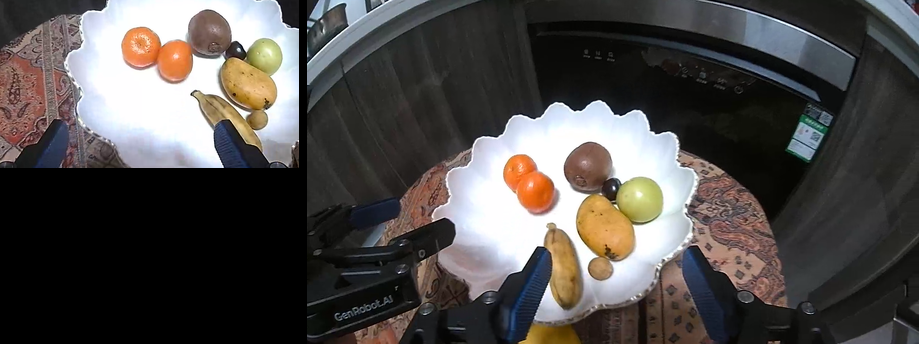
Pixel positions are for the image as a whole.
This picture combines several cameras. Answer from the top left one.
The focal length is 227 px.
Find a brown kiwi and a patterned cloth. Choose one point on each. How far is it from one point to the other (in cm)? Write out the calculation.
Brown kiwi: at (209, 32), depth ≈ 26.1 cm
Patterned cloth: at (11, 92), depth ≈ 26.9 cm
Offset across the image ≈ 26.9 cm
Depth offset = 26.9 − 26.1 = 0.8 cm
Distance = √(offset across the image² + depth offset²) = √(26.9² + 0.8²) = 26.9 cm
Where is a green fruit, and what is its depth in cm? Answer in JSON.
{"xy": [264, 55], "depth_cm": 24.1}
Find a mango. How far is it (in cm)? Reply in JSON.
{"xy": [249, 84], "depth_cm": 22.8}
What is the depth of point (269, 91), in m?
0.221
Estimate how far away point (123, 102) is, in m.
0.250
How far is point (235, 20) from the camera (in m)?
0.306
